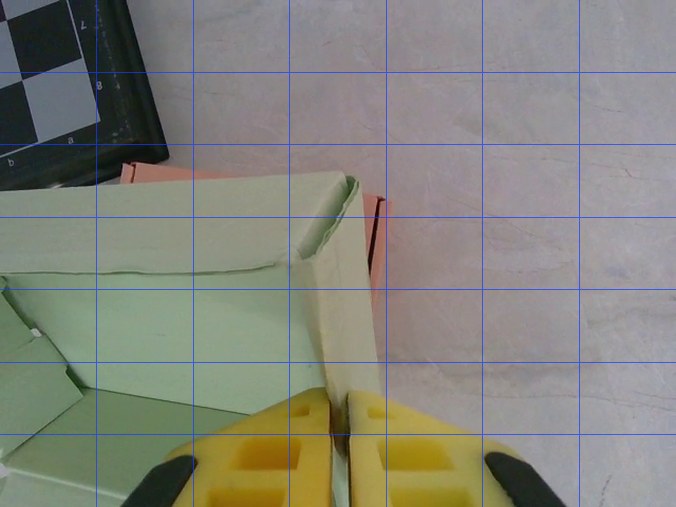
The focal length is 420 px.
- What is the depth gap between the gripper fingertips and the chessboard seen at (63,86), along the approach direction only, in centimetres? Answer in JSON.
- {"answer_cm": 19.5}
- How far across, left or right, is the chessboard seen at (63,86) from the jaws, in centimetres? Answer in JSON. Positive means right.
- {"right_cm": -16.3}
